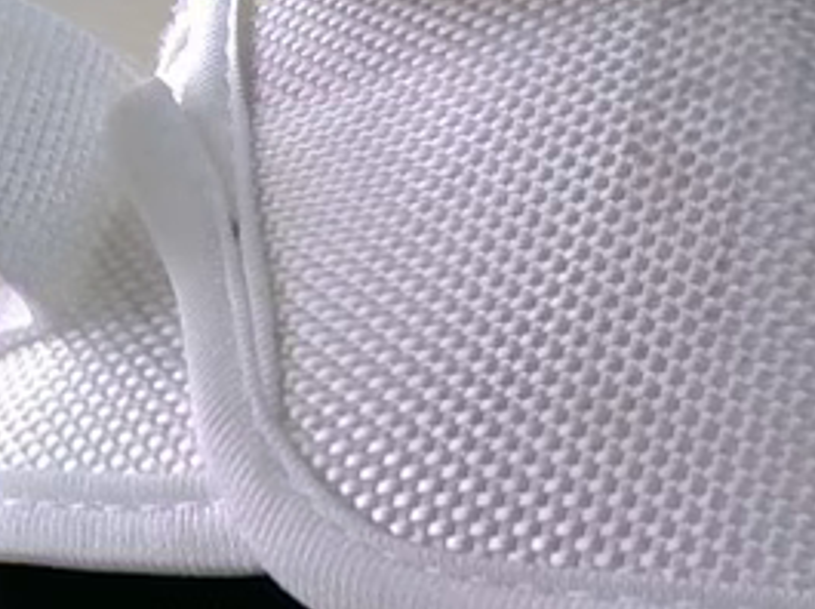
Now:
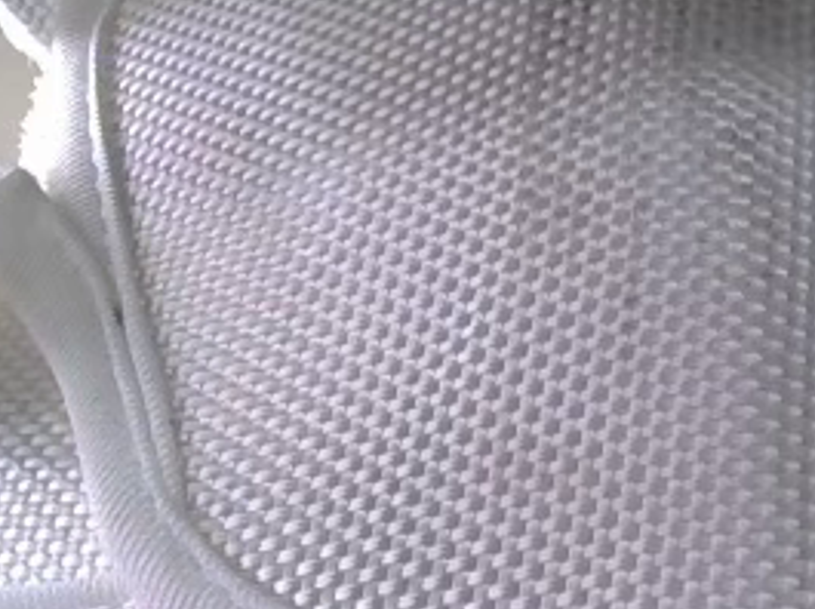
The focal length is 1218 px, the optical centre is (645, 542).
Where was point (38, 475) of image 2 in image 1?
[145, 372]
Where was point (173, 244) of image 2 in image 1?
[294, 166]
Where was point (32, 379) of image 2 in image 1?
[149, 282]
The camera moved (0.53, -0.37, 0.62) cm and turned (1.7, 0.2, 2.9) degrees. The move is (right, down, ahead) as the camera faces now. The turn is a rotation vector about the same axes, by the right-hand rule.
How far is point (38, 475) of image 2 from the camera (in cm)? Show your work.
Match in image 1: (145, 372)
Lens distortion: small
Corrected for the turn = (145, 372) rotated by (-1.7, -0.2, -2.9) degrees = (135, 434)
Shift in x = 135 - 38 = 97 px
Pixels from centre = 135 - 645 = -510 px
Depth = (focal length · move right - pixels from centre · move ahead) / shift = (1218 · 0.53 - (-510) · 0.62) / 97 = (645.54 - (-316.2)) / 97 = 961.74 / 97 = 9.9 cm
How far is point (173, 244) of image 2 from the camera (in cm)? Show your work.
Match in image 1: (294, 166)
Lens distortion: small
Corrected for the turn = (294, 166) rotated by (-1.7, -0.2, -2.9) degrees = (275, 223)
Shift in x = 275 - 173 = 102 px
Pixels from centre = 275 - 645 = -370 px
Depth = (focal length · move right - pixels from centre · move ahead) / shift = (1218 · 0.53 - (-370) · 0.62) / 102 = (645.54 - (-229.4)) / 102 = 874.94 / 102 = 8.6 cm
